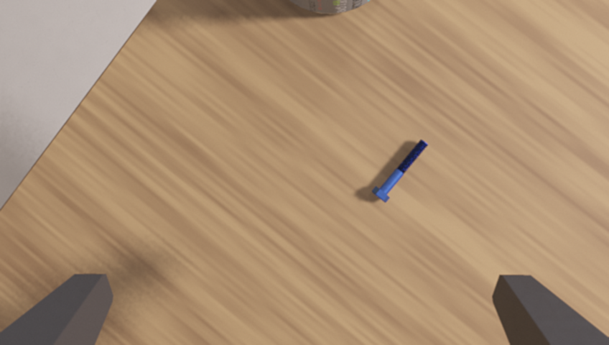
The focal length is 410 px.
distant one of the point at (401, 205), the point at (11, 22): point at (11, 22)
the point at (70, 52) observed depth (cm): 111
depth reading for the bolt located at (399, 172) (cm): 20
